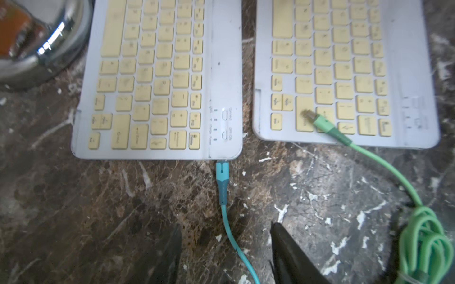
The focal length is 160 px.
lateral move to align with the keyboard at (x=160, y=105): left: 6 cm
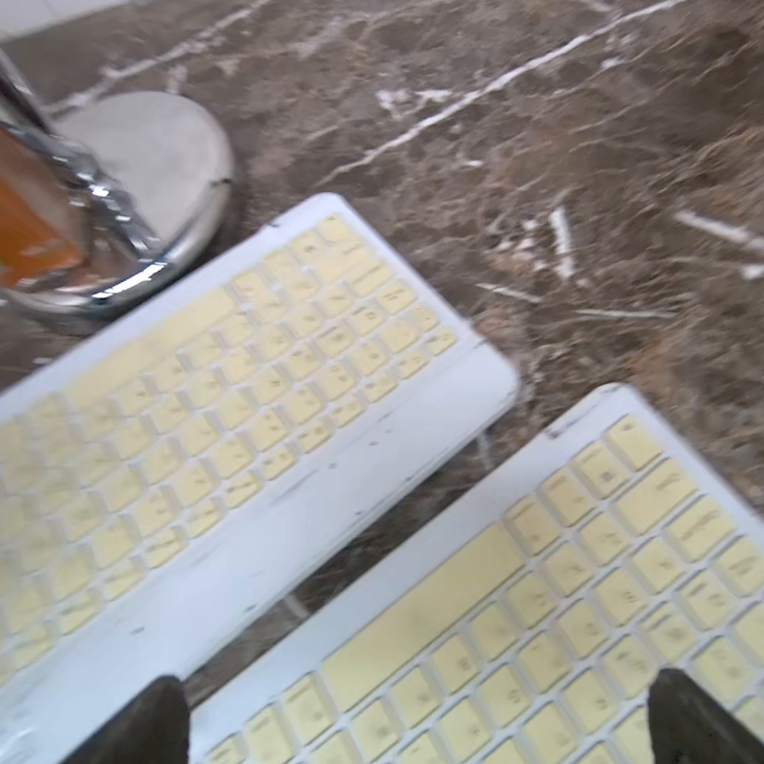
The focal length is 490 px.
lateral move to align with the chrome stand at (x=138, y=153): left: 16 cm
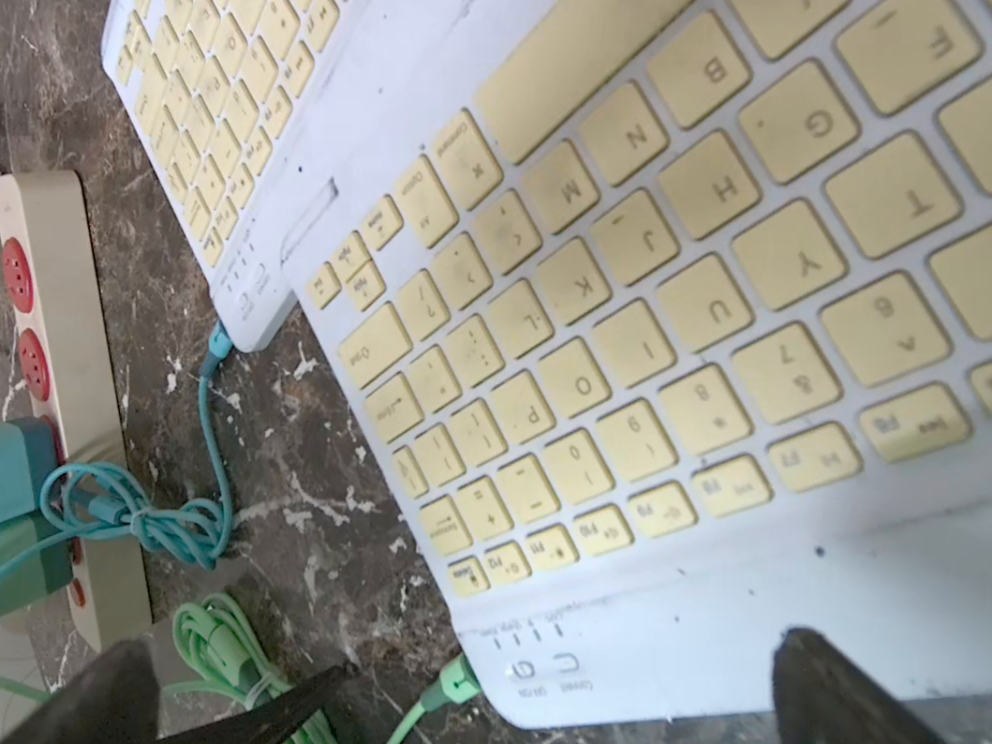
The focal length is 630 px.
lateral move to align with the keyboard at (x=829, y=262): right: 6 cm
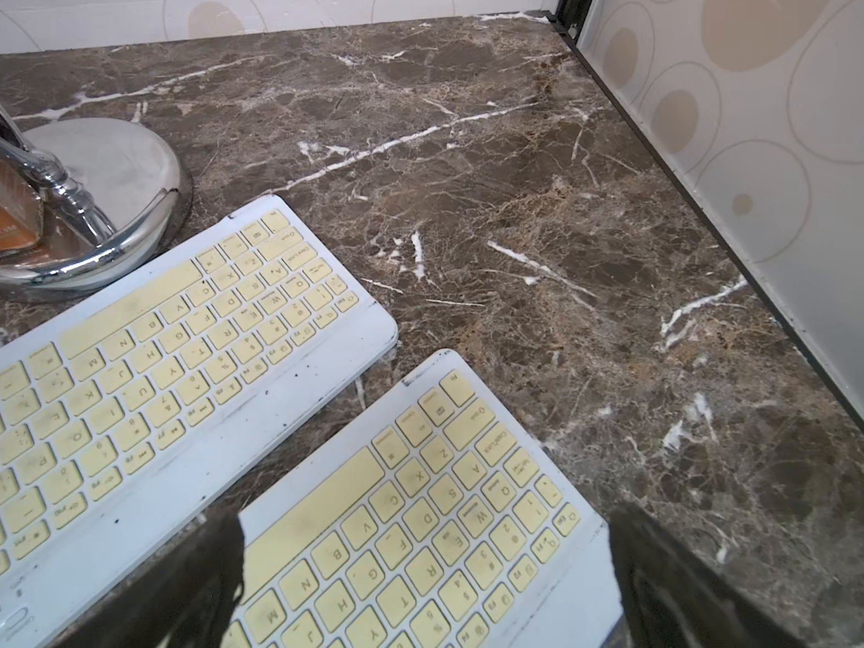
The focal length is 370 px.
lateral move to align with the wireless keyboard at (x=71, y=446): left: 18 cm
